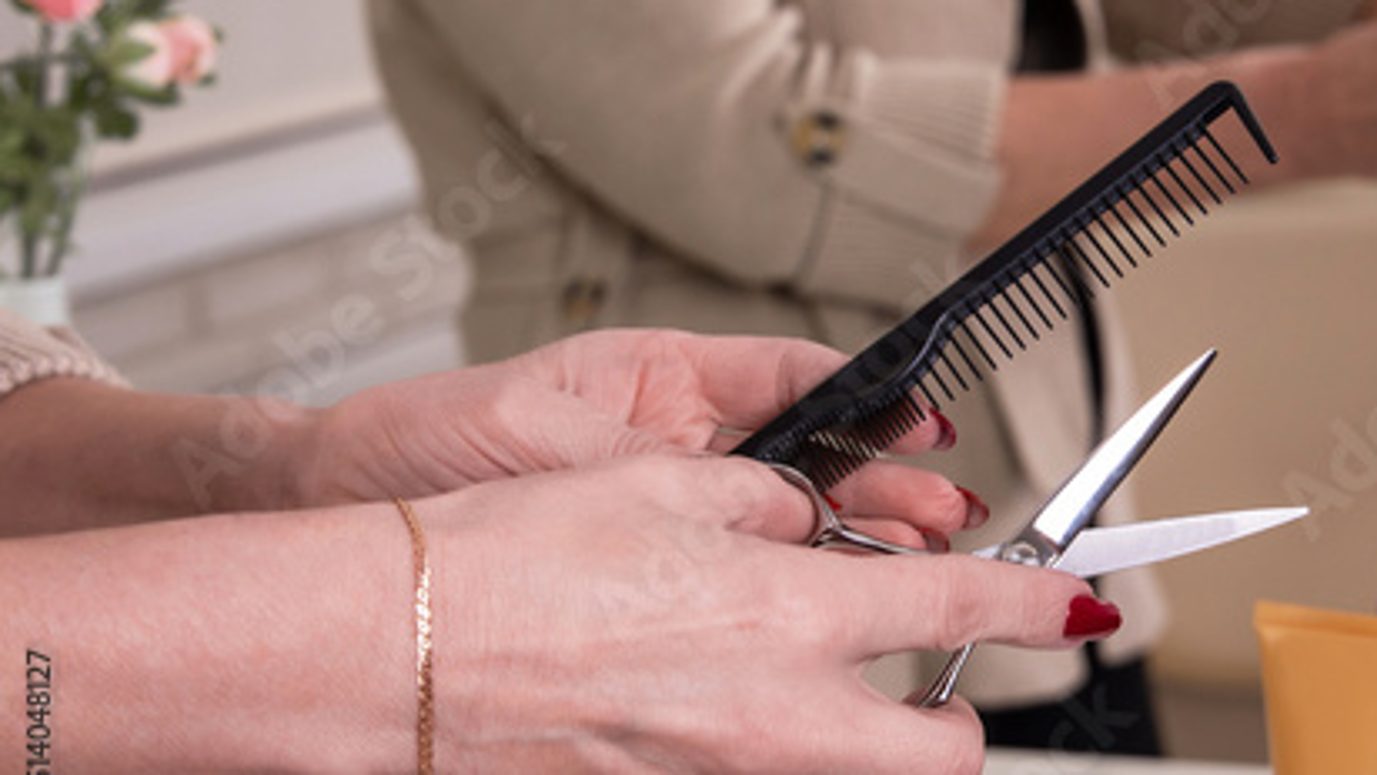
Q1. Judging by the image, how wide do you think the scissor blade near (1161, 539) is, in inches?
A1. 0.4 inches

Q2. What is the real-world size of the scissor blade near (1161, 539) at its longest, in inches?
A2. 3.1 inches

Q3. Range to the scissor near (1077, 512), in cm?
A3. 75.8 centimeters

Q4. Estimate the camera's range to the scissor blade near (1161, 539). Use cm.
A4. 75.5 centimeters

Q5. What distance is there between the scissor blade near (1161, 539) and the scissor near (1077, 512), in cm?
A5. 2.1 centimeters

